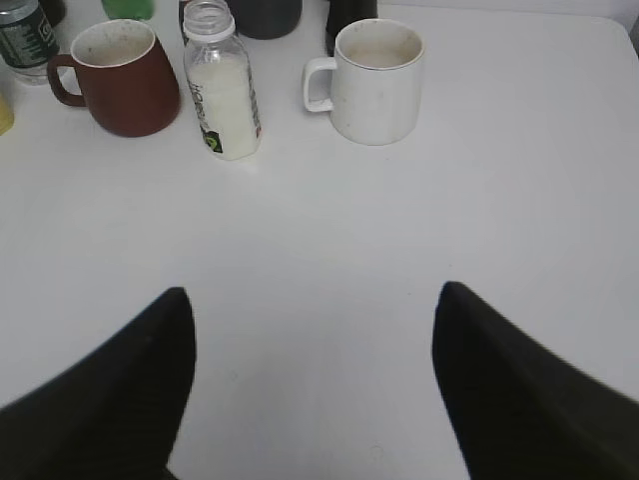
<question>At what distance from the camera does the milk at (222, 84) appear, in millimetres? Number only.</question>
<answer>398</answer>
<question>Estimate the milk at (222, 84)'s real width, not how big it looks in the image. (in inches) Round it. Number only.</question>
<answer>2</answer>
